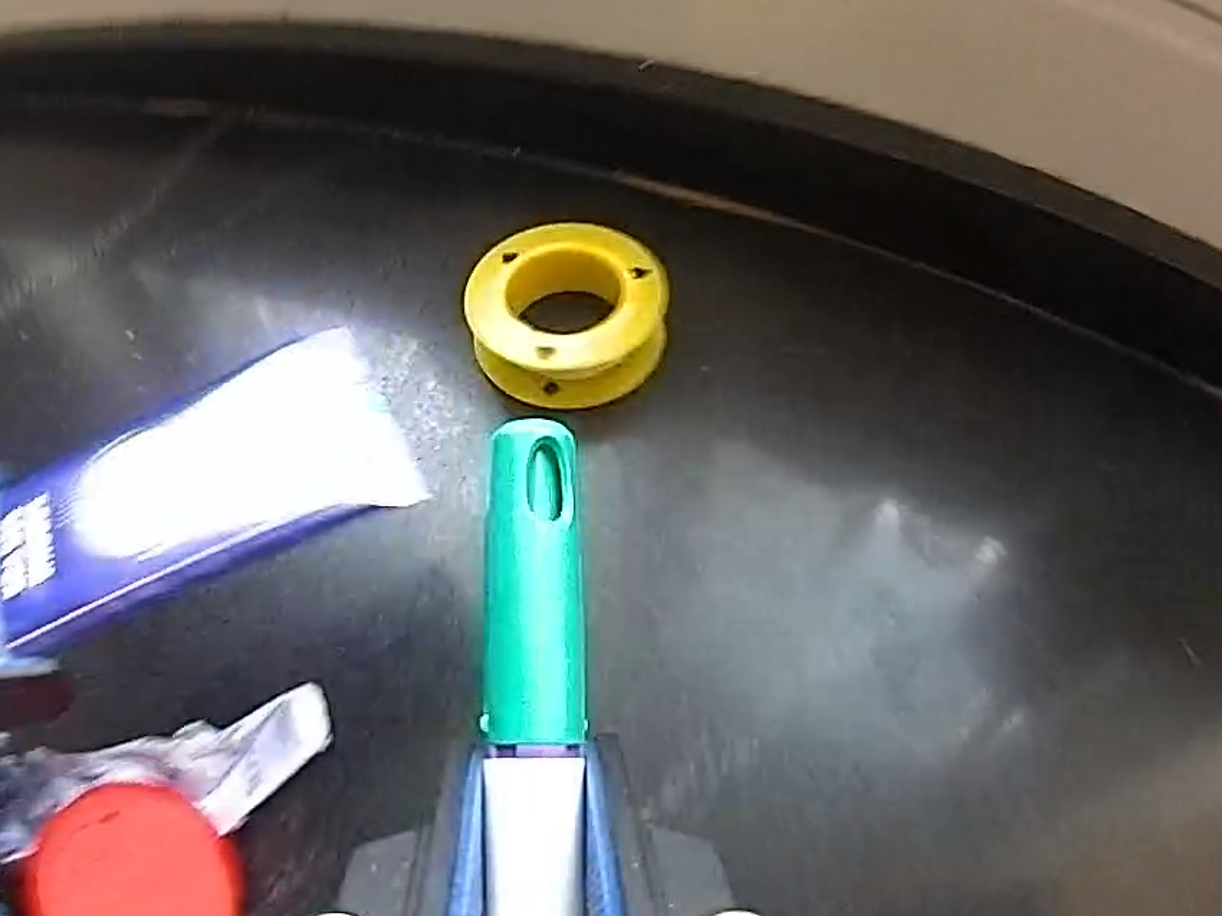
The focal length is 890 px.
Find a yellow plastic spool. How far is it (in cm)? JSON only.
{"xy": [588, 367], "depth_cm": 23.0}
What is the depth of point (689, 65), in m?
0.25
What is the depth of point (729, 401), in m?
0.24
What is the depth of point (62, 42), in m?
0.34
